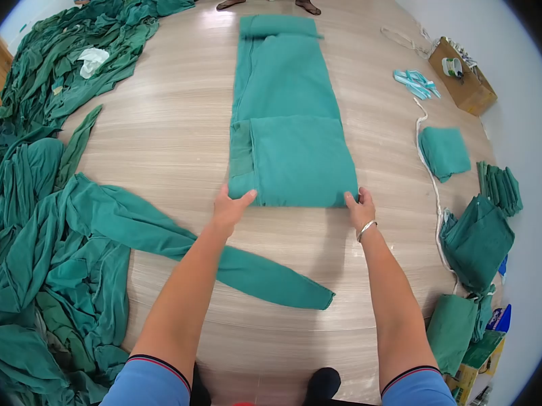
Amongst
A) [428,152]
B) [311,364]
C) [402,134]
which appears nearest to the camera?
[311,364]

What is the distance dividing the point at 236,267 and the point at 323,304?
232mm

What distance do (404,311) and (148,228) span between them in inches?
20.85

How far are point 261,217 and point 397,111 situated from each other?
0.609m

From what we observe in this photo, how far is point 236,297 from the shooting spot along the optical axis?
44.5 cm

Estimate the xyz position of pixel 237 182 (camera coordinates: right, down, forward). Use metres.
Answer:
(-0.074, -0.045, 0.459)

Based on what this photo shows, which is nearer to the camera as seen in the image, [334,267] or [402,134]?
[334,267]

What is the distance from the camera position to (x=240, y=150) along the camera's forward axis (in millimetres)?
515

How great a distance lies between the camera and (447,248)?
1.536 ft

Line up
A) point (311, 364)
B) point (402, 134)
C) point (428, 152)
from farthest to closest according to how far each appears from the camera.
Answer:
point (402, 134) > point (428, 152) > point (311, 364)

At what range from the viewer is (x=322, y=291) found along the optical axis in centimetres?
46.6

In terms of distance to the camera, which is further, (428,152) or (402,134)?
(402,134)

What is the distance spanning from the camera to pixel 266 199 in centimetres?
46.3

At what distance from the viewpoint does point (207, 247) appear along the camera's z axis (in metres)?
0.304

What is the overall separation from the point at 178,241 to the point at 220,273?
12.5cm

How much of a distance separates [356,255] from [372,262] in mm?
162

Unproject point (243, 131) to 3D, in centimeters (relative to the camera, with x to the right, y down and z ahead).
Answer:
(-7.0, -18.7, 51.8)

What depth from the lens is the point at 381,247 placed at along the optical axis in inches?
13.66

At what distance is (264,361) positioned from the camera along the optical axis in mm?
409

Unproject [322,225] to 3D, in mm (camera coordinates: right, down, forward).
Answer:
(129, 56, 506)

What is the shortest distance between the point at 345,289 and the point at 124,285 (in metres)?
0.589

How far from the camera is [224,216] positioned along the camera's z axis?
1.222 ft
